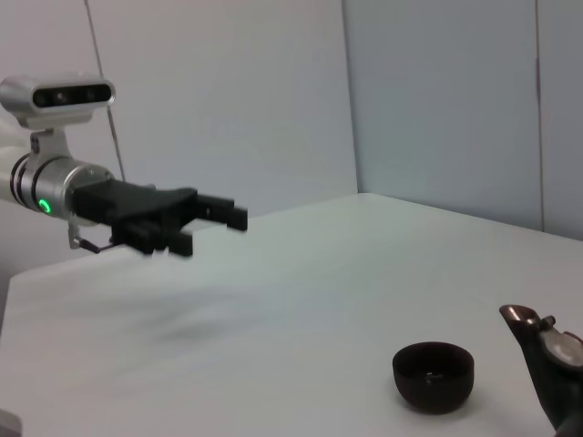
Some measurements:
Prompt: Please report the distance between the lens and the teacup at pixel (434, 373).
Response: The range from the camera to the teacup at pixel (434, 373) is 363 mm.

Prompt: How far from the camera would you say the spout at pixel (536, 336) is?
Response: The camera is separated from the spout at pixel (536, 336) by 248 mm.

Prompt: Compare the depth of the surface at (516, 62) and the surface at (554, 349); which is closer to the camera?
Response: Depth-wise, of the surface at (516, 62) and the surface at (554, 349), the nearer is the surface at (554, 349).

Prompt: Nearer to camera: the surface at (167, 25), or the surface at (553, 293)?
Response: Measured from the camera, the closer of the surface at (167, 25) and the surface at (553, 293) is the surface at (553, 293).

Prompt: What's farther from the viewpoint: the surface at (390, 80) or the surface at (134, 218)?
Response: Of the surface at (390, 80) and the surface at (134, 218), the more remote from the camera is the surface at (390, 80).

